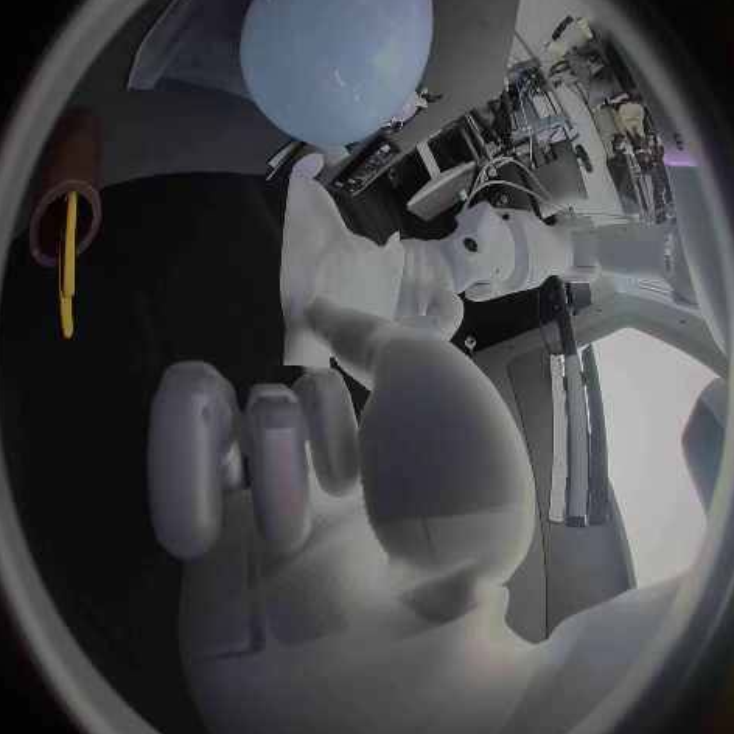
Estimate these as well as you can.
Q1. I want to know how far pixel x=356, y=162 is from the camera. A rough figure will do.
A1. Pixel x=356, y=162 sits 19 inches from the camera.

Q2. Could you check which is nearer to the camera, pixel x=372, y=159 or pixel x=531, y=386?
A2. Of pixel x=531, y=386 and pixel x=372, y=159, the one nearer the lens is pixel x=372, y=159.

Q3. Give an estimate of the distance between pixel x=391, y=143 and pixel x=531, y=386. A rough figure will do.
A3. Measured point to point, pixel x=391, y=143 and pixel x=531, y=386 are 81 inches apart.

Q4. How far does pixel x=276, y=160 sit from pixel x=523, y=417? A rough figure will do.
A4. The distance of pixel x=523, y=417 from pixel x=276, y=160 is about 81 inches.

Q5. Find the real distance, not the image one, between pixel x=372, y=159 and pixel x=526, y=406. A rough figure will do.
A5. The real-world distance between pixel x=372, y=159 and pixel x=526, y=406 is approximately 76 inches.

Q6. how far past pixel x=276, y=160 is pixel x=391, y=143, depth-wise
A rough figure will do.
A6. Seen from the camera, pixel x=391, y=143 lies further off than pixel x=276, y=160 by about 5 inches.

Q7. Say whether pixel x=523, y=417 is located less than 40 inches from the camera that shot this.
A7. No

